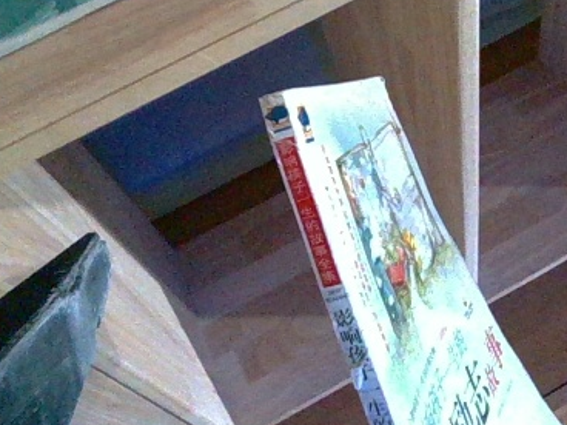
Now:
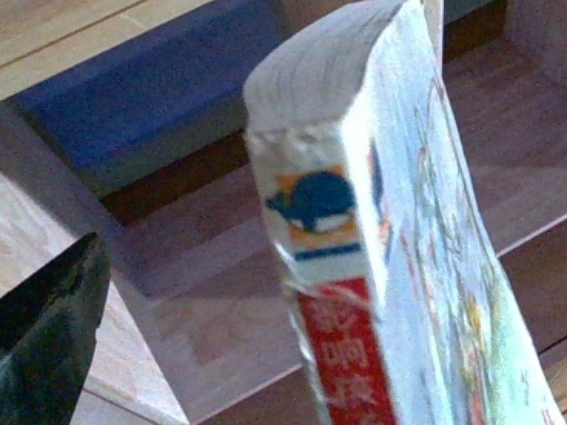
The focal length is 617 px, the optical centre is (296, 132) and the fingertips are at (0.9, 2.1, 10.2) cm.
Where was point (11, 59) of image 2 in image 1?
[106, 93]
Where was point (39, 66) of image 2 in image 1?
[129, 99]
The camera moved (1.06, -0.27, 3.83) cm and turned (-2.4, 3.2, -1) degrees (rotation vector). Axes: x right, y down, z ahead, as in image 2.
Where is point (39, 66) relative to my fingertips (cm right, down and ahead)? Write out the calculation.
Match in image 1: (129, 99)
Lens distortion: small
Without the rotation = (129, 99) rotated by (2.4, -3.2, 1) degrees = (92, 69)
Disparity in x = 92 - 39 = 53 px
Pixels from centre = 92 - 296 = -204 px
Depth = (focal length * move right - pixels from centre * move ahead) / disparity = (617 * 1.06 - (-204) * 3.83) / 53 = (654.02 - (-781.32)) / 53 = 1435.34 / 53 = 27.1 cm
Right of the camera = (x - centre x) * depth / focal length = (39 - 296) * 27.1 / 617 = -11.3 cm
Down from the camera = (y - centre y) * depth / focal length = (66 - 132) * 27.1 / 617 = -2.9 cm
From the fingertips = (right, down, depth) - fingertips = (-11.3, -2.9, 27.1) - (0.9, 2.1, 10.2) = (-12.2, -5.0, 16.9) cm
Between the fingers? no
